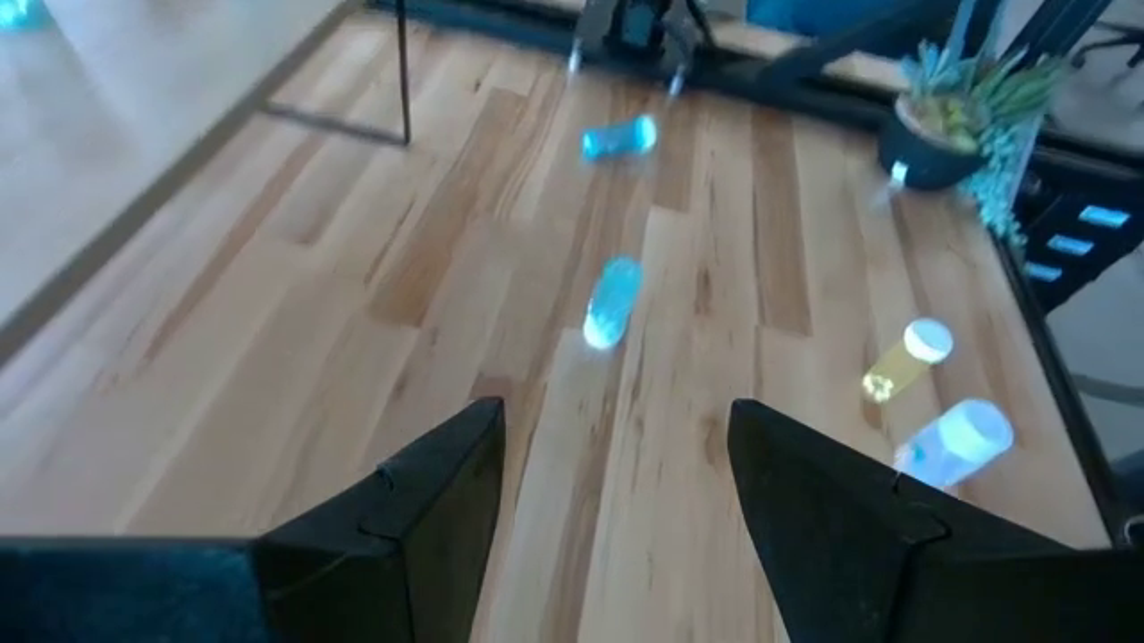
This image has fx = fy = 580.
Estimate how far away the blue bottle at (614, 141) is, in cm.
52.7
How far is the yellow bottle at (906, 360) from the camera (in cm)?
37.5
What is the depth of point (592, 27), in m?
0.592
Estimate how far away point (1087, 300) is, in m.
1.834
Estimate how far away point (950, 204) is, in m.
0.544
